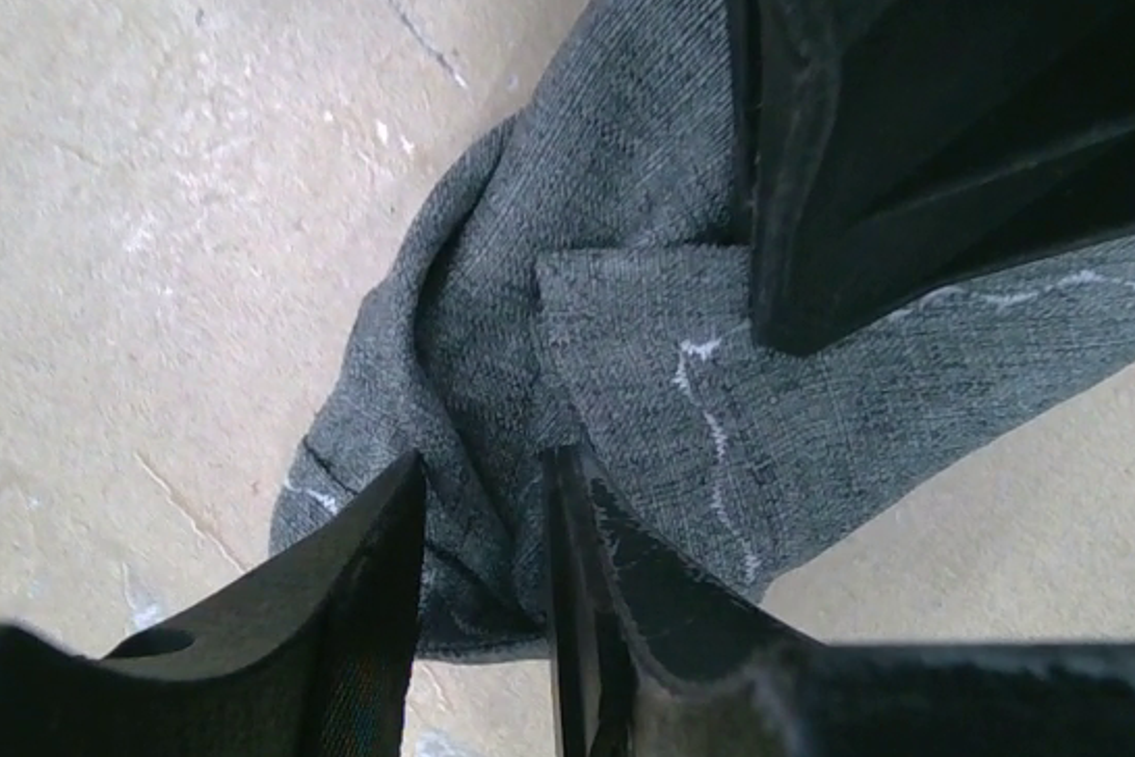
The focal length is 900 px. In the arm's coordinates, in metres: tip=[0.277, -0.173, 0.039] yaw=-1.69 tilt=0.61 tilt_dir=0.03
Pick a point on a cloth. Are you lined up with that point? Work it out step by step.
Cloth: at (551, 329)
Spot straight below the gripper: (502, 448)
Error right in the picture ≈ 0.009 m
Error up in the picture ≈ 0.021 m
Picture right, in the arm's axes = (cos(yaw), sin(yaw)) = (cos(-1.69), sin(-1.69)) = (-0.119, -0.993)
Picture up, in the arm's axes = (-sin(yaw), cos(yaw)) = (0.993, -0.119)
Move = error right × picture right + error up × picture up = 0.009 × (-0.119, -0.993) + 0.021 × (0.993, -0.119) = (0.020, -0.011) m
Goal = tip + move = (0.277, -0.173) + (0.020, -0.011) = (0.297, -0.184) m
Distance to move = √(0.020² + (-0.011)²) = 0.023 m
Lined up (within 0.02 m)? 0.023 ≥ 0.02, so no
